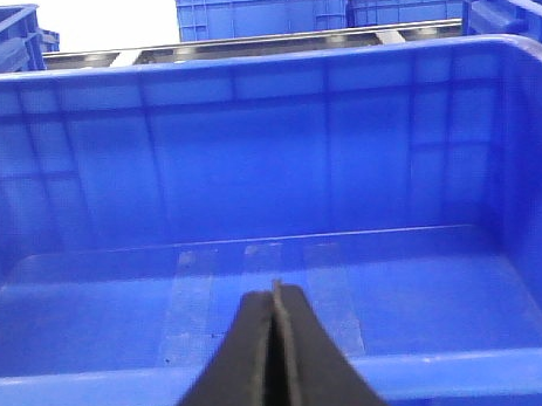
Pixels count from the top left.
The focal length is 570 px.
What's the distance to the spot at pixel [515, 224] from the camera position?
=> 43 cm.
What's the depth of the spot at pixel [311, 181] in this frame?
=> It's 47 cm away.
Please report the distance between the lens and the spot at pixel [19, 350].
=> I'd say 40 cm.
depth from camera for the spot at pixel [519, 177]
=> Estimated at 42 cm.
